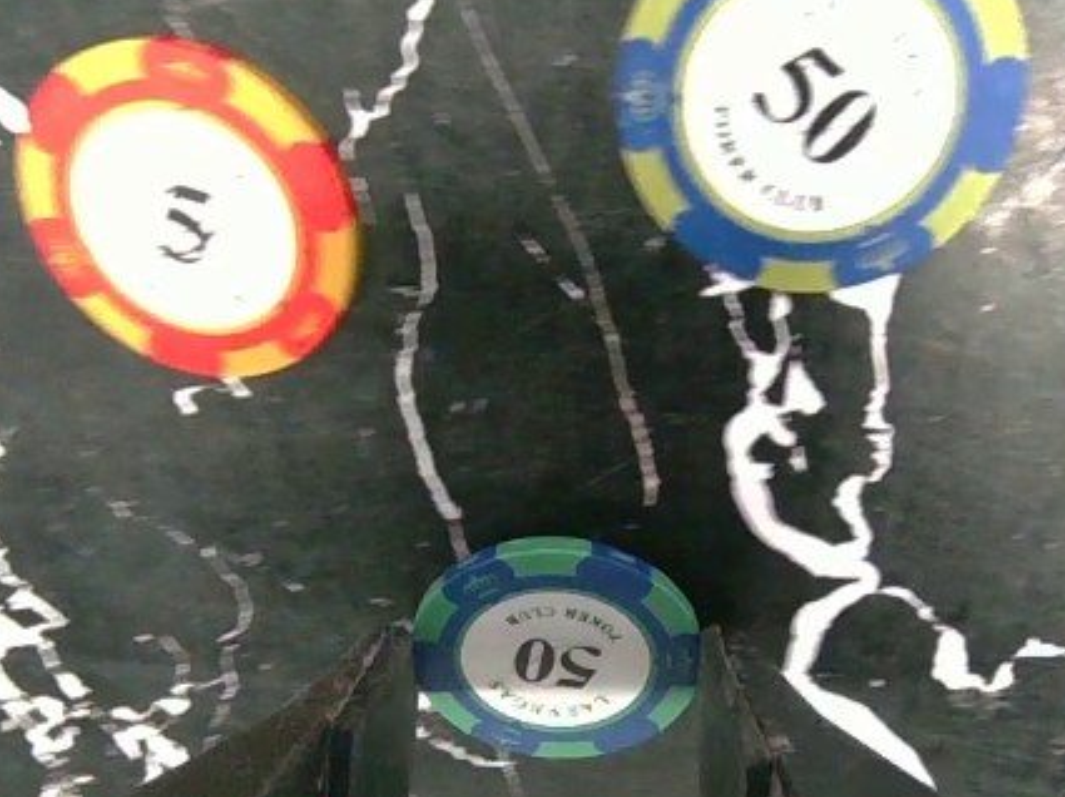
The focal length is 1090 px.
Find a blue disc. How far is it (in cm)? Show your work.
Location: (820, 51)
Edges: (617, 102), (1023, 102)
Size in pixels = 1023 - 617 = 406 px
Real size ~ 4.0 cm
Distance from the camera = focal length * real size / size in pixels = 1090 * 4.0 / 406 = 10.7 cm
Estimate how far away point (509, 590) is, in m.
0.140
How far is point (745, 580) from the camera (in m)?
0.147
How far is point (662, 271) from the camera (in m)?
0.123
